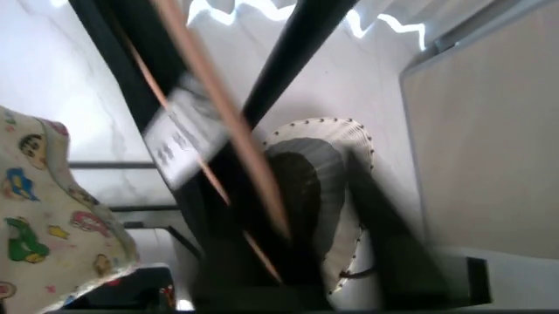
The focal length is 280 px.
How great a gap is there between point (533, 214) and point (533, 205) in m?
0.027

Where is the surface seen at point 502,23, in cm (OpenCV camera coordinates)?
(75.5, -45.7, 91.8)

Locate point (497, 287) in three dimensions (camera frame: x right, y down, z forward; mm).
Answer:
(874, 505, 1093)

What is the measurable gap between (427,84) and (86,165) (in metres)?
1.338

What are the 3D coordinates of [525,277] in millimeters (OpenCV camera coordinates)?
(904, 429, 1003)

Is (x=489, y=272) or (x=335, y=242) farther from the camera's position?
(x=489, y=272)

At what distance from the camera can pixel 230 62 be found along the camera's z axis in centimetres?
108.4

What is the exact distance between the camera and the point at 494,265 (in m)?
1.106

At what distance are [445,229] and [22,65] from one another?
1.610 meters

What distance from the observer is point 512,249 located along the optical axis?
908 mm

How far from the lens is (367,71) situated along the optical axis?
4.070ft

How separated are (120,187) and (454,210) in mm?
1228

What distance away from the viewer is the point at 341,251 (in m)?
0.676

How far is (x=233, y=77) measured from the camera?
42.59 inches

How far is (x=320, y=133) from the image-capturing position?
0.756 metres

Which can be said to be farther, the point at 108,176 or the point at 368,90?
the point at 368,90

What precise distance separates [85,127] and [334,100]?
92.6cm

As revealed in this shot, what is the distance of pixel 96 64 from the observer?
3.020 feet

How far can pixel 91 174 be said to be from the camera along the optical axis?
2.947 ft

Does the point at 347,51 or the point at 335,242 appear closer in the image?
the point at 335,242

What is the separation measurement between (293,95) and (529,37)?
0.789 meters
